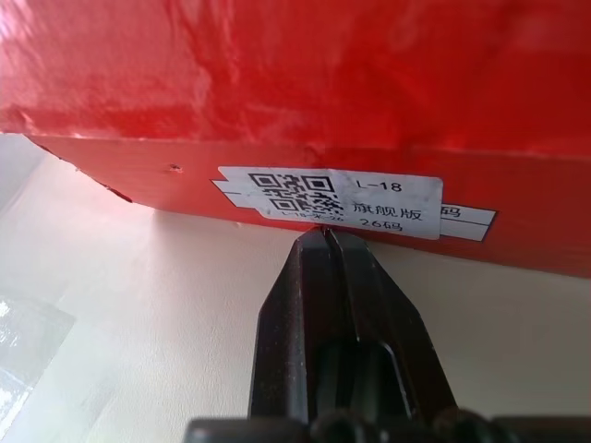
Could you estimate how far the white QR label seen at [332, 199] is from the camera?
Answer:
Approx. 7.7 centimetres
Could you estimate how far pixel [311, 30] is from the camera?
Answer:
Approx. 6.3 centimetres
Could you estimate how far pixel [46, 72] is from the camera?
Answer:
Approx. 7.5 centimetres
